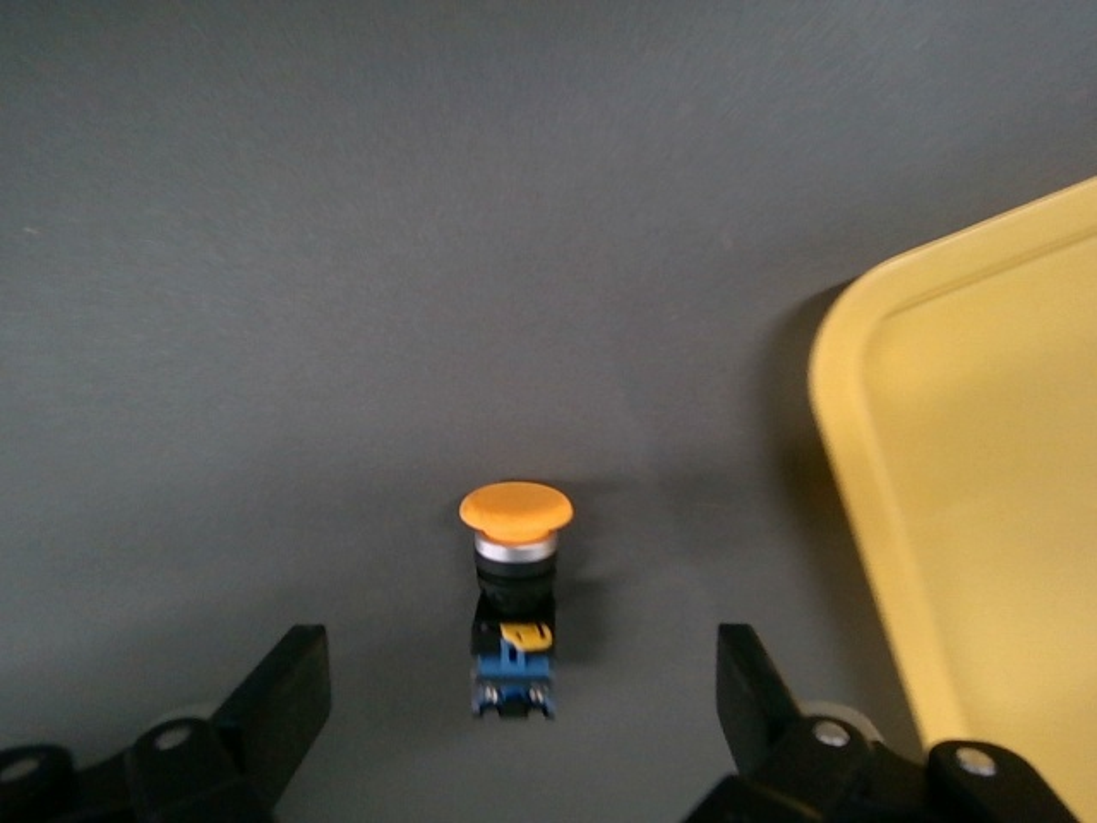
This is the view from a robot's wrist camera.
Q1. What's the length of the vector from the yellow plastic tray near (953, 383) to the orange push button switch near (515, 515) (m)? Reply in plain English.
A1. They're about 0.163 m apart.

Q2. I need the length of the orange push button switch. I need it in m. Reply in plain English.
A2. Around 0.038 m long.

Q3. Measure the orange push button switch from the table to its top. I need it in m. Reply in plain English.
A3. It stands 0.030 m high.

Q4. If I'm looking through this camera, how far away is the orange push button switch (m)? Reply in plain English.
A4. About 0.224 m from the camera.

